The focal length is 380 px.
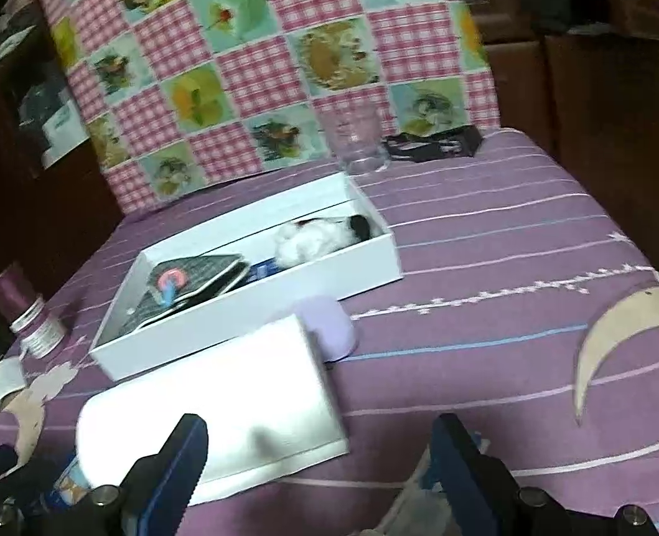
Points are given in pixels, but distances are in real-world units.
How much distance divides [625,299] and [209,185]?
2.285 feet

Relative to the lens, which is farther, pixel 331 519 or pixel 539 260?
pixel 539 260

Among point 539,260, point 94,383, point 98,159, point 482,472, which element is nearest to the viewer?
point 482,472

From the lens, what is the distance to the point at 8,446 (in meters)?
0.18

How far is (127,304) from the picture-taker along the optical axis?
14.12 inches

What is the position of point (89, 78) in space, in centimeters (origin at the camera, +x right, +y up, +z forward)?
(-45.6, 39.1, 57.2)

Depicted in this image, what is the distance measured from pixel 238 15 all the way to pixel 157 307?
46.1 cm

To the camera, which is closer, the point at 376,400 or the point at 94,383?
the point at 376,400

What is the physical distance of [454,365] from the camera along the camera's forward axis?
0.678 feet

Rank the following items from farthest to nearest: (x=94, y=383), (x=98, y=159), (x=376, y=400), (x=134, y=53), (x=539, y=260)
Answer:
(x=98, y=159) → (x=134, y=53) → (x=94, y=383) → (x=539, y=260) → (x=376, y=400)

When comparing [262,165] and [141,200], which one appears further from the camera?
[141,200]

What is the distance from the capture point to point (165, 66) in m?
0.56

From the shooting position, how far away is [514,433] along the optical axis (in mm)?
158

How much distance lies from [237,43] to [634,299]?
23.63 inches

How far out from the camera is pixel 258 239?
0.44 metres

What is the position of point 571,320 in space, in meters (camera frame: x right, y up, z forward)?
(0.151, -0.027, 0.203)

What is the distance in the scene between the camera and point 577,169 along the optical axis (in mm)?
566

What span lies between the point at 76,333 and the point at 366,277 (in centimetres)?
38.4

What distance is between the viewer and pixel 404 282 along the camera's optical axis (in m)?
0.29

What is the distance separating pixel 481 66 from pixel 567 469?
572 mm

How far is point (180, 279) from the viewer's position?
31.6 cm

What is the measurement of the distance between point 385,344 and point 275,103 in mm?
494

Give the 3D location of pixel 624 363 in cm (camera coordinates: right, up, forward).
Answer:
(16.7, -4.6, 16.3)
